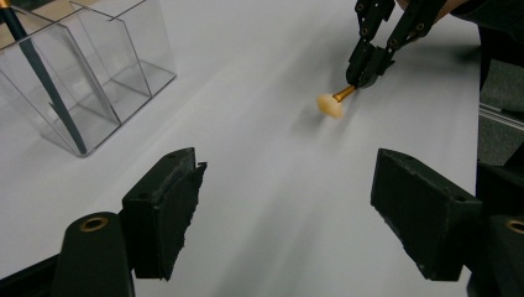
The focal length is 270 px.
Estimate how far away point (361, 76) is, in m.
0.257
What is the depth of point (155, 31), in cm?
23.5
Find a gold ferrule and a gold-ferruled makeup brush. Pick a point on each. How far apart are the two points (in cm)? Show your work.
Gold ferrule: pixel (344, 93), depth ≈ 24.0 cm
Gold-ferruled makeup brush: pixel (328, 100), depth ≈ 22.5 cm
Difference in the image plane ≈ 2.0 cm
Depth difference = 24.0 - 22.5 = 1.5 cm
Straight-line distance = √(difference in the image plane² + depth difference²) = √(2.0² + 1.5²) = 2.5 cm
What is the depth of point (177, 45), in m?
0.324
